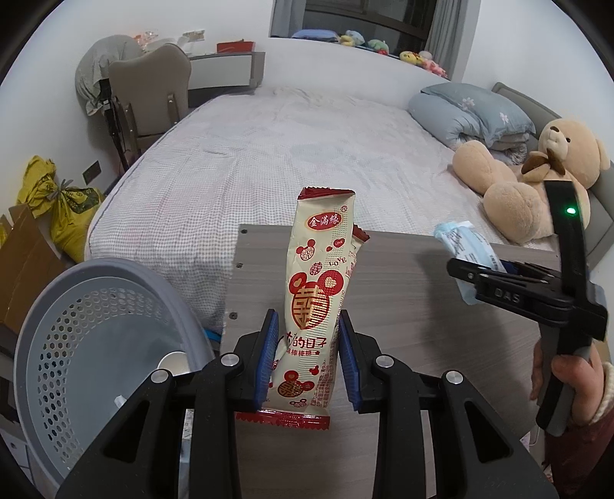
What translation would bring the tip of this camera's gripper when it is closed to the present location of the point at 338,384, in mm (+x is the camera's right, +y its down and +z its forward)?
(25, 70, 41)

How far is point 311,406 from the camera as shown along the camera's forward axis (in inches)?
3.95

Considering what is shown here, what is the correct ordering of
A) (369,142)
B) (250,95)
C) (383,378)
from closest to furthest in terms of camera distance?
(383,378)
(369,142)
(250,95)

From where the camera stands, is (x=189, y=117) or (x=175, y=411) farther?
(x=189, y=117)

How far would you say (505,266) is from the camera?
0.620ft

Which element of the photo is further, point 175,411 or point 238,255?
point 238,255

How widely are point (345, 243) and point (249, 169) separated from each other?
48.1 cm

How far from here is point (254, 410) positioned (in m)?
0.065

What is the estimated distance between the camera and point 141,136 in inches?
35.56

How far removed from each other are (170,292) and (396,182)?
0.603 m

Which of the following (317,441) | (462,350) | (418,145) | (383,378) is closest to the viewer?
(383,378)

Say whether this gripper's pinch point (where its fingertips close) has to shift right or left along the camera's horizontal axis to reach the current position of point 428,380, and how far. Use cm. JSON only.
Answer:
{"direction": "right", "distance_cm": 4.5}

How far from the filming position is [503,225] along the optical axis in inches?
19.84

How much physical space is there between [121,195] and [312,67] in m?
1.467

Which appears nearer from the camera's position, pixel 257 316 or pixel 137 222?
pixel 257 316

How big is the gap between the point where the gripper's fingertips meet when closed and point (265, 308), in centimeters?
8.8

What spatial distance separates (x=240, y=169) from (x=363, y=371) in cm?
54.1

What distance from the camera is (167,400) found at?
54 millimetres

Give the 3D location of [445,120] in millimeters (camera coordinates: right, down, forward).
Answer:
(746, -739, 955)

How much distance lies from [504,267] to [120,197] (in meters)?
0.720

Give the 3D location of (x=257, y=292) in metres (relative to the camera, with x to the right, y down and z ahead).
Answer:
(-0.048, 0.034, 0.219)

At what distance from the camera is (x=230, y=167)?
1.721 feet

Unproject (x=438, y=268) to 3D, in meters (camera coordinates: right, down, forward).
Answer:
(0.169, 0.014, 0.270)

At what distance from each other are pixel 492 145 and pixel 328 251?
1.342 metres

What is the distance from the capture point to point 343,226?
12.2 centimetres

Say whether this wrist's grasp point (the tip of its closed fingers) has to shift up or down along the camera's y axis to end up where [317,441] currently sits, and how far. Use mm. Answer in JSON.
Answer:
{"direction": "down", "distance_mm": 106}

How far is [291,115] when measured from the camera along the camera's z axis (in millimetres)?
863
